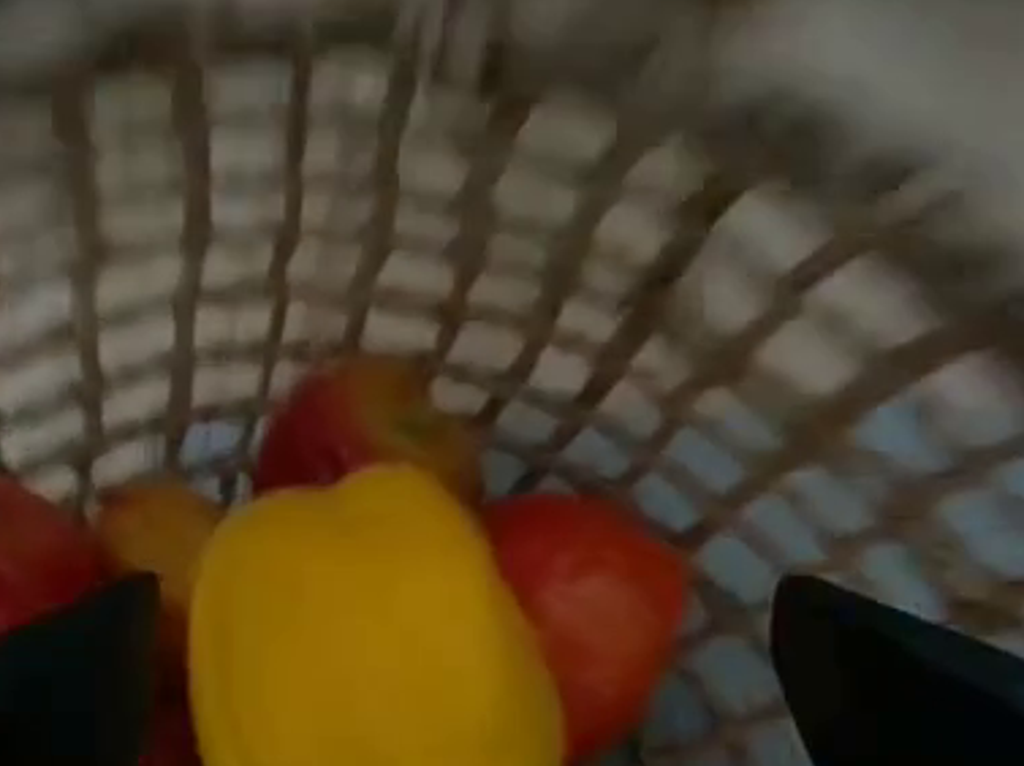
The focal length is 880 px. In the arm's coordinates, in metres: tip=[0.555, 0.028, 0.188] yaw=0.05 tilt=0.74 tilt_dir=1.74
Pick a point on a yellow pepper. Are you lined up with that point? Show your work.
Yellow pepper: pixel (362, 664)
Spot straight below the gripper: (492, 678)
Offset right in the picture ~ -0.021 m
Offset up in the picture ~ 0.002 m
Picture right, in the arm's axes = (cos(yaw), sin(yaw)) = (cos(0.05), sin(0.05)) = (0.999, 0.050)
Picture up, in the arm's axes = (-sin(yaw), cos(yaw)) = (-0.050, 0.999)
Move = offset right * picture right + offset up * picture up = -0.021 * (0.999, 0.050) + 0.002 * (-0.050, 0.999) = (-0.021, 0.001) m
Goal = tip + move = (0.555, 0.028) + (-0.021, 0.001) = (0.534, 0.029) m
Length of the move = sqrt((-0.021)**2 + 0.001**2) = 0.021 m
Lined up (within 0.02 m)? 0.021 >= 0.02, so no
